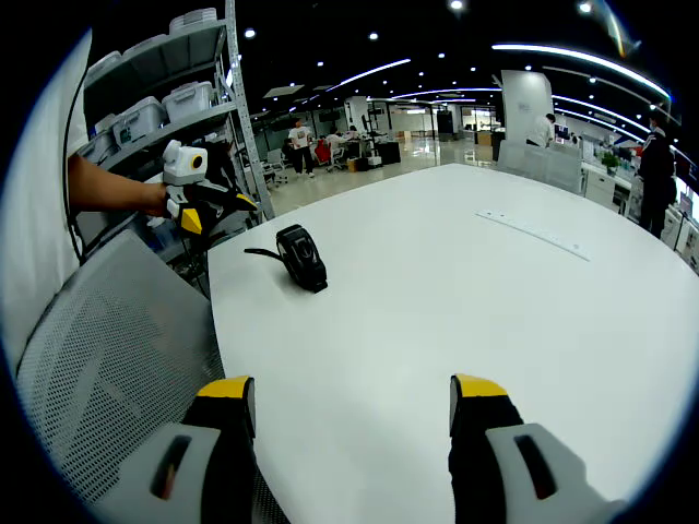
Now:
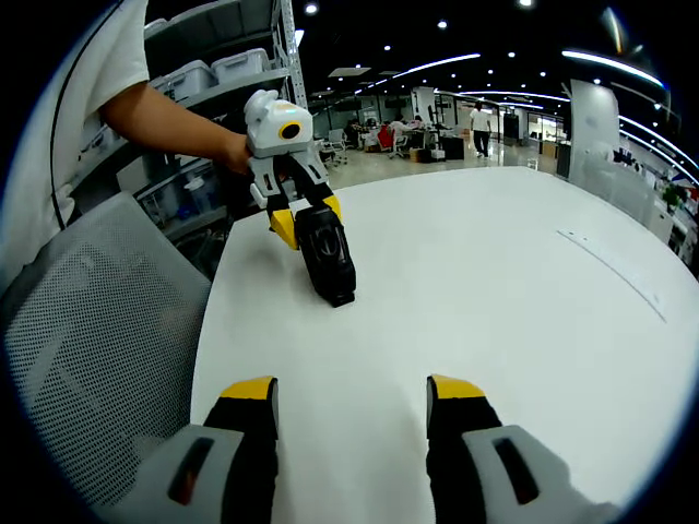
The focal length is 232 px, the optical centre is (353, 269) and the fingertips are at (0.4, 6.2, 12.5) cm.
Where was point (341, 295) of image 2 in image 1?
[319, 283]
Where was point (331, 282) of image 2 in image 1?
[309, 276]
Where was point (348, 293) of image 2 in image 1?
[323, 281]
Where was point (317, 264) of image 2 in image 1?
[297, 265]
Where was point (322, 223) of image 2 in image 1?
[298, 236]
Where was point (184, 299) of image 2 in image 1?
[192, 315]
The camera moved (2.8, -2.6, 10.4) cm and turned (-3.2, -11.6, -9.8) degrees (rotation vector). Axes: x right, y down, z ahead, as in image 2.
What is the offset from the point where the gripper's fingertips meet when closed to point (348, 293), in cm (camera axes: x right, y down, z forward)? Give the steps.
Same point in image 1: (323, 281)
Lens distortion: small
With the camera's turn undone = (323, 281) rotated by (3.2, 11.6, 9.8) degrees = (369, 267)
Disparity in y = 267 - 293 = -26 px
Pixels from centre = 267 - 269 = -2 px
Depth = (focal length × move down - pixels from centre × move ahead) / disparity = (232 × (-2.6) - (-2) × 10.4) / (-26) = (-603.2 - (-20.8)) / (-26) = -582.4 / (-26) = 22.4 cm
Right of the camera = (x - centre x) × depth / focal length = (348 - 353) × 22.4 / 232 = -0.5 cm
Down from the camera = (y - centre y) × depth / focal length = (293 - 269) × 22.4 / 232 = 2.3 cm
From the fingertips = (right, down, depth) - fingertips = (-0.5, 2.3, 22.4) - (0.4, 6.2, 12.5) = (-0.9, -3.9, 9.9) cm
Between the fingers? no
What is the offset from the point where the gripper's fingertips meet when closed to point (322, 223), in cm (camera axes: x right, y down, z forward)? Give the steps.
Same point in image 1: (298, 236)
Lens distortion: too large to triangulate
Depth ≈ 21.9 cm
Right of the camera ≈ -3.0 cm
Down from the camera ≈ -4.5 cm
From the fingertips = (right, down, depth) - fingertips = (-3.0, -4.5, 21.9) - (0.4, 6.2, 12.5) = (-3.4, -10.7, 9.4) cm
Between the fingers? no
